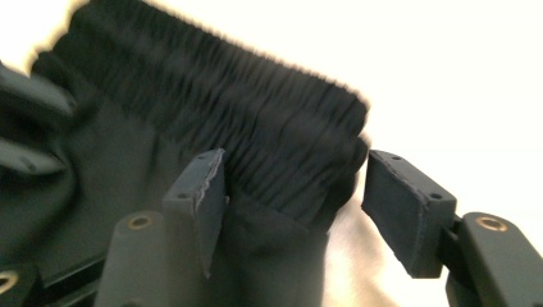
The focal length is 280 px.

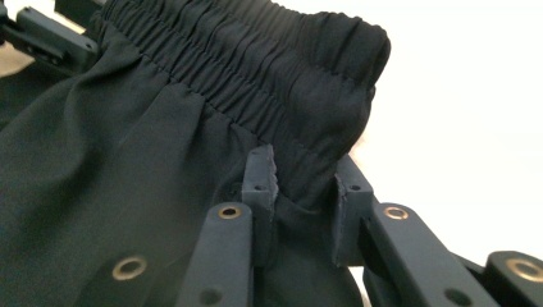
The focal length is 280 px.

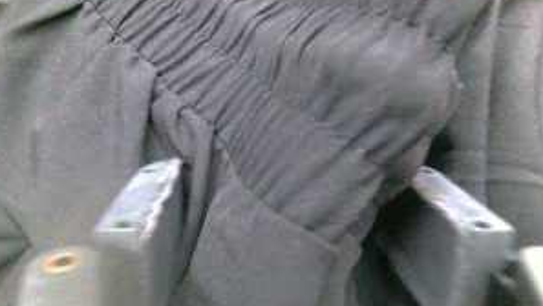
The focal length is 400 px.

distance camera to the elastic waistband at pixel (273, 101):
0.089 m
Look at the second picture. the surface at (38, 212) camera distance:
0.097 m
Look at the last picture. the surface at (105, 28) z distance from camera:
0.115 m
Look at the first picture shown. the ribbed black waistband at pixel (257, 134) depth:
0.128 m
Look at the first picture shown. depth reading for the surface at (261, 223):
0.103 m
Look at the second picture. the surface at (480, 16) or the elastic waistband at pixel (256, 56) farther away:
The surface at (480, 16)
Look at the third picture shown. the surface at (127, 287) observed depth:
0.067 m
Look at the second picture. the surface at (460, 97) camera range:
0.138 m
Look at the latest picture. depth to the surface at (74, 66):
0.120 m
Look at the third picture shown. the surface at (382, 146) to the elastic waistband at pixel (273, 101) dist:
0.026 m
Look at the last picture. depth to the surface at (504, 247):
0.072 m
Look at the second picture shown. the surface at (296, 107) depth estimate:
0.090 m
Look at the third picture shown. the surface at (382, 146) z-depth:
0.076 m
